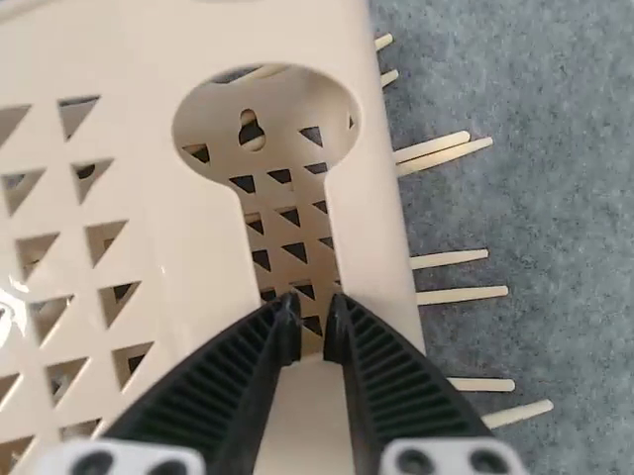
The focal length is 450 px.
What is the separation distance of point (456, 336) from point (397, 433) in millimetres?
126

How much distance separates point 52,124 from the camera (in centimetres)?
12.5

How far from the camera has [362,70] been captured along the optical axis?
0.144 m

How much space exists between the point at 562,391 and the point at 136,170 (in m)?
0.202

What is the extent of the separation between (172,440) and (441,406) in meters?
0.052

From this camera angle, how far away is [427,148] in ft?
0.657

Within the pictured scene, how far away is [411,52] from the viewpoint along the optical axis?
0.662ft

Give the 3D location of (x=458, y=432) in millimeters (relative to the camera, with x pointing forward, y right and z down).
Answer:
(85, 25, 37)

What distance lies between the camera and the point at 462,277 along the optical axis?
0.202 metres

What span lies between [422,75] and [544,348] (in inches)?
5.39

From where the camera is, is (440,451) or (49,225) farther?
(49,225)

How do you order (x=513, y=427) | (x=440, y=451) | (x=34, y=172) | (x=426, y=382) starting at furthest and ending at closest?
(x=513, y=427) > (x=34, y=172) > (x=426, y=382) > (x=440, y=451)

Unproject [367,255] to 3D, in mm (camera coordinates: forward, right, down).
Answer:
(140, 13, 6)

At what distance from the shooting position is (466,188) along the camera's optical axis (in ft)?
0.667

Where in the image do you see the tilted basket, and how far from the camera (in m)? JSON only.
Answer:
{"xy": [118, 199], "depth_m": 0.128}

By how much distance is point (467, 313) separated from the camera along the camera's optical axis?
0.202m

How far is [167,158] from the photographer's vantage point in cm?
12.9

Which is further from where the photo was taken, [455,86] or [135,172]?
[455,86]
